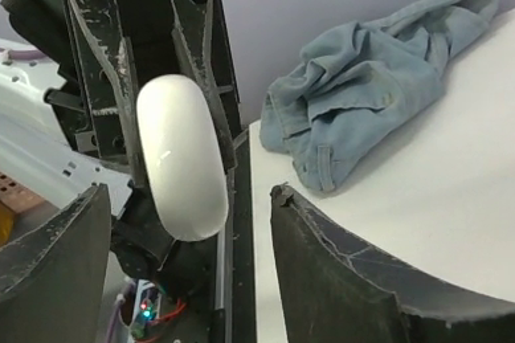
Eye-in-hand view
Q: the white charging case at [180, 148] less than 3.2 centimetres from the end effector fingertips
A: Yep.
